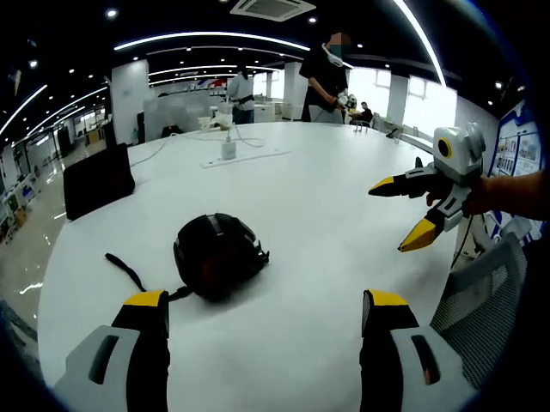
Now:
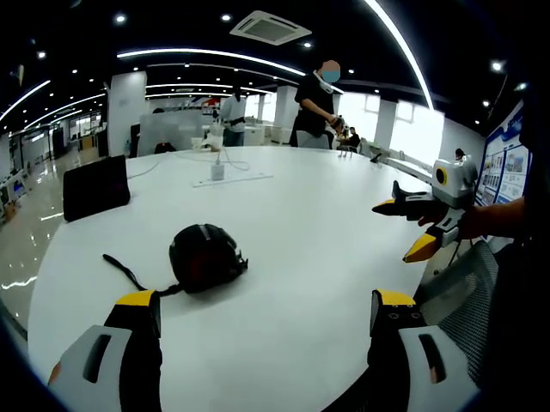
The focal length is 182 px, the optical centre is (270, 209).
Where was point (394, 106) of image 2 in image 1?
[406, 81]
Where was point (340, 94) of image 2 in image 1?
[350, 69]
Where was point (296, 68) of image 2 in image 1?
[303, 44]
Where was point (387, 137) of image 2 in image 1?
[399, 113]
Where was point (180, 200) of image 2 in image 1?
[188, 184]
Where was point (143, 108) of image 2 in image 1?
[148, 95]
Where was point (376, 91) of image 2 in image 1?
[387, 66]
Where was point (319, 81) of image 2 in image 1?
[327, 54]
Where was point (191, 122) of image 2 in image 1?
[198, 103]
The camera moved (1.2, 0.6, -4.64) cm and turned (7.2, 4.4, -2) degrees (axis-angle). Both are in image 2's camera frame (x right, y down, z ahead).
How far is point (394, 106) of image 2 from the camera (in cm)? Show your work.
Match in image 1: (406, 81)
Lens distortion: too large to triangulate
Depth by eye ≈ 374.9 cm
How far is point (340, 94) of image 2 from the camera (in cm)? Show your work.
Match in image 1: (350, 69)
Lens distortion: too large to triangulate
Depth by eye ≈ 528.5 cm
